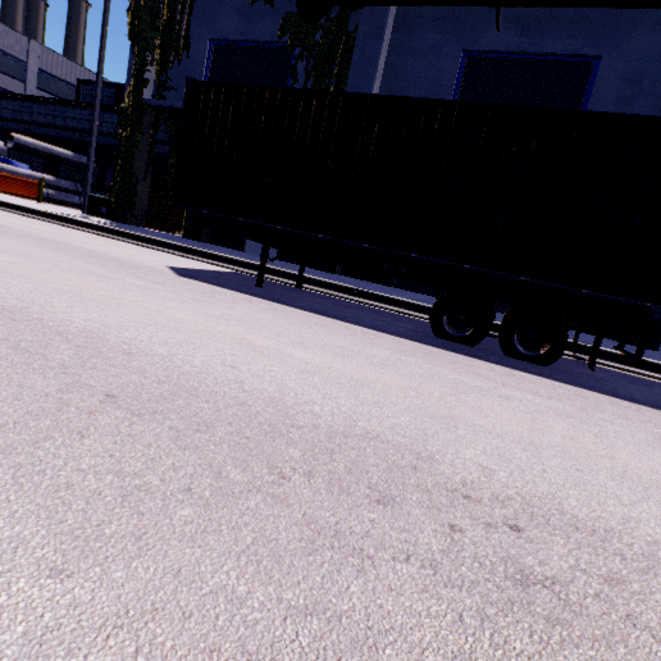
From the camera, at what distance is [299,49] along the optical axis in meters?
14.9

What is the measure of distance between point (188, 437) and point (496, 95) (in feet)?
47.3

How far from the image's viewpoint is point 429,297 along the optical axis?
1282 centimetres

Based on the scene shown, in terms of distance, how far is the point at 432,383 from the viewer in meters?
3.59

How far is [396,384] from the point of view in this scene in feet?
10.9

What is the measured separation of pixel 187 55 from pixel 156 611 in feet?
66.7

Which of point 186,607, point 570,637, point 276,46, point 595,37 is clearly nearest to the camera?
point 186,607

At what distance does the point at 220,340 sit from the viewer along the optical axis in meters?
3.60

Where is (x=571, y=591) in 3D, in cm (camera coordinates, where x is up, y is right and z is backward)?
(-87, 81, -132)

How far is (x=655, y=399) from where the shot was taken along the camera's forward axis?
5.11 metres

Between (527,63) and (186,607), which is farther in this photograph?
(527,63)

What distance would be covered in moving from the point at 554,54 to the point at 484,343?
10378 millimetres

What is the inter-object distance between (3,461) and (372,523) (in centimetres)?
128

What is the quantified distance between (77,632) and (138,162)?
66.5ft

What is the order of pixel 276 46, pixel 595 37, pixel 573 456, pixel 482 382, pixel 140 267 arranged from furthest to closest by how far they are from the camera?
1. pixel 276 46
2. pixel 595 37
3. pixel 140 267
4. pixel 482 382
5. pixel 573 456

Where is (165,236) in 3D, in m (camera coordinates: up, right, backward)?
(3.37, -5.88, -15.21)

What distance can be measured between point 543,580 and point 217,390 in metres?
1.85

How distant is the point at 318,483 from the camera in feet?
5.51

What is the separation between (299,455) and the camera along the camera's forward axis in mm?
1879

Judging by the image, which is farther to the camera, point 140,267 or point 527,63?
point 527,63

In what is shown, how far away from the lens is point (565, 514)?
1801 millimetres

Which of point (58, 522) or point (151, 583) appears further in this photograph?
point (58, 522)

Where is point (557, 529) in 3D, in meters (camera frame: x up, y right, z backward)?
(-0.84, 0.96, -1.67)
